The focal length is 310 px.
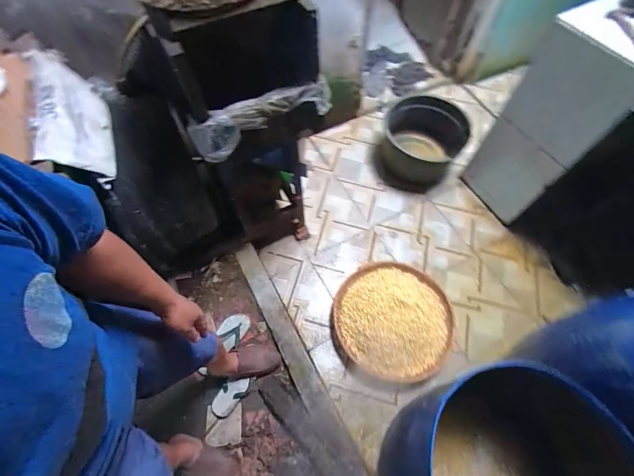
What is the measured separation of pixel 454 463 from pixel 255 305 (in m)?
0.953

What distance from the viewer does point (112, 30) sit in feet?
3.504

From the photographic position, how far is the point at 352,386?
1.304 meters

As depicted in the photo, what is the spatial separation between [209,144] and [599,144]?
149.1 centimetres

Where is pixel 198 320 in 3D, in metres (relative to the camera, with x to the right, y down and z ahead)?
(-0.243, 0.170, 0.631)

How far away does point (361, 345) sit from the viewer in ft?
4.430

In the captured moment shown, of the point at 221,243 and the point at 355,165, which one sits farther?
the point at 355,165

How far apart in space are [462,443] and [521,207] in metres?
1.100

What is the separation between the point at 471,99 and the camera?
2047mm

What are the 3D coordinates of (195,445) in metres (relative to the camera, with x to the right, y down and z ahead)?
(-0.414, 0.704, 1.042)

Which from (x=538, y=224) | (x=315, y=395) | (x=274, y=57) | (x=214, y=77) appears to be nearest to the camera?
(x=274, y=57)

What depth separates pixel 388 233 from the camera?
5.606 feet

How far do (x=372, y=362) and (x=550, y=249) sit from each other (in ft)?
3.525

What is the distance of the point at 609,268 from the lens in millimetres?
1414

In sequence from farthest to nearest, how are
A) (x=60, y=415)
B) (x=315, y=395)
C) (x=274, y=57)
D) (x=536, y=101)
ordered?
(x=536, y=101)
(x=315, y=395)
(x=274, y=57)
(x=60, y=415)

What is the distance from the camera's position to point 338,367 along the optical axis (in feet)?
4.430

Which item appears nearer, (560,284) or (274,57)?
(274,57)

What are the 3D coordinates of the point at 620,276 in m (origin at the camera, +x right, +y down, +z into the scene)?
(1.386, 0.177, 1.397)

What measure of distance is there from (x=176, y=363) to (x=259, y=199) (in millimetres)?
866

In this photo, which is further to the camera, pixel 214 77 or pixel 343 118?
pixel 343 118

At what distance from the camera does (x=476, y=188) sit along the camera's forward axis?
5.547ft

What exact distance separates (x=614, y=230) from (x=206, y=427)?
1897 millimetres

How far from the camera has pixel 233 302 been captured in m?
1.363
